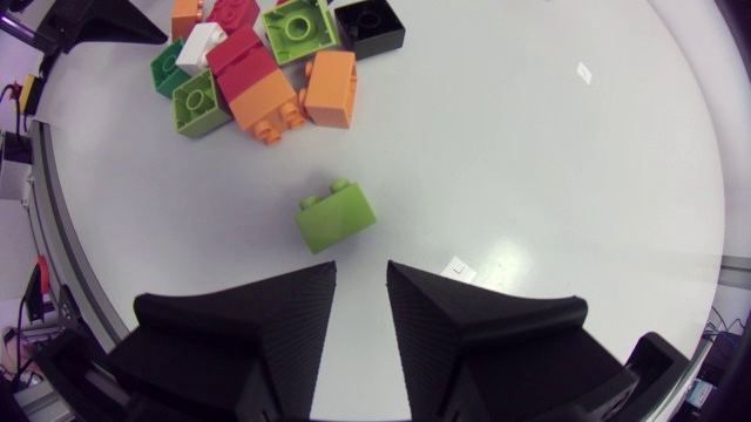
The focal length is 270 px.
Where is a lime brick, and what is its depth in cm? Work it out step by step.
Position in the image: (335, 217)
Edges: (301, 232), (365, 197)
Size in the image = √((365 - 301)² + (232 - 197)²) = 73 px
Actual size ≈ 3.1 cm
Depth = focal length · actual size / size in the image = 270 · 3.1 / 73 = 11.5 cm
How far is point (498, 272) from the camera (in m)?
0.140
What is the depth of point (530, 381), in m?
0.029
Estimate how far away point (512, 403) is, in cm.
2.6
